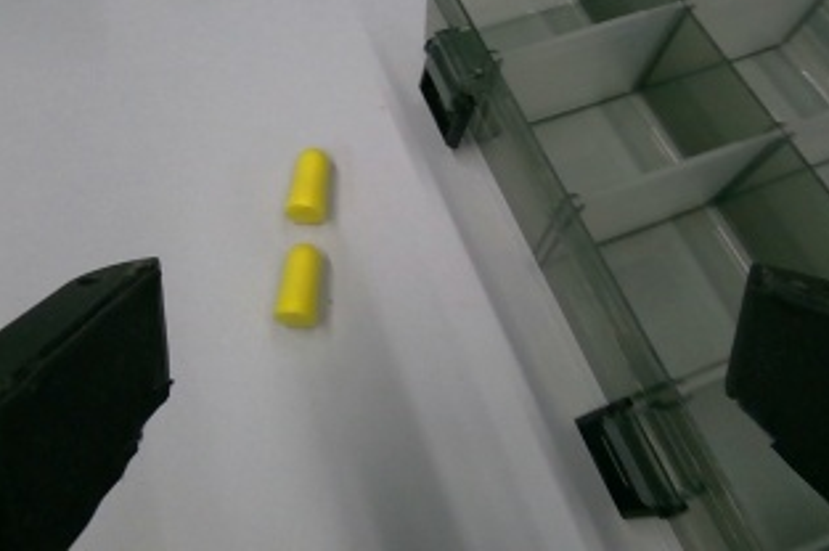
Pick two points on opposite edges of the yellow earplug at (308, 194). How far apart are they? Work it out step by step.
Actual size ≈ 2.5 cm
Endpoints: (308, 149), (308, 223)
Apparent size = 223 - 149 = 74 px
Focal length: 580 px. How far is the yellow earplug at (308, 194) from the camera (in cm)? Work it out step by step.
Depth = focal length * actual size / apparent size = 580 * 2.5 / 74 = 19.6 cm
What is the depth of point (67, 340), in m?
0.07
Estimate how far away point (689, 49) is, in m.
0.17
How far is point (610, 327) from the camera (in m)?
0.14
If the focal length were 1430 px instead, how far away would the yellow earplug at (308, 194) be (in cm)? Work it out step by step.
Depth = focal length * actual size / apparent size = 1430 * 2.5 / 74 = 48.3 cm
